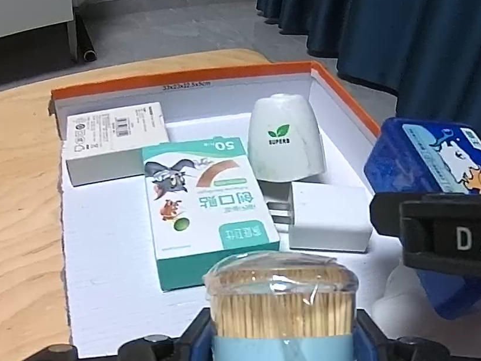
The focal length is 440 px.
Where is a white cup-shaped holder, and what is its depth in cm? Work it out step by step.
Pixel: (287, 139)
Endpoints: (276, 95), (290, 182)
Apparent size = sqrt((290 - 276)^2 + (182 - 95)^2) = 88 px
Actual size: about 5.9 cm
Depth = focal length * actual size / apparent size = 440 * 5.9 / 88 = 29.5 cm
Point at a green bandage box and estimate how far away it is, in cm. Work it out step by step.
Pixel: (207, 209)
Endpoints: (149, 213), (256, 181)
Apparent size = sqrt((256 - 149)^2 + (213 - 181)^2) = 112 px
Actual size: about 6.8 cm
Depth = focal length * actual size / apparent size = 440 * 6.8 / 112 = 26.7 cm
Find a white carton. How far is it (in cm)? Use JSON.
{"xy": [113, 144], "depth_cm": 28.3}
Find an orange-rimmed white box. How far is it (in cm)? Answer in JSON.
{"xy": [348, 100], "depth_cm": 33.3}
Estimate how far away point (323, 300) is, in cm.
11.7
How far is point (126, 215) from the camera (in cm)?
27.4
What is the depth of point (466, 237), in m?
0.094
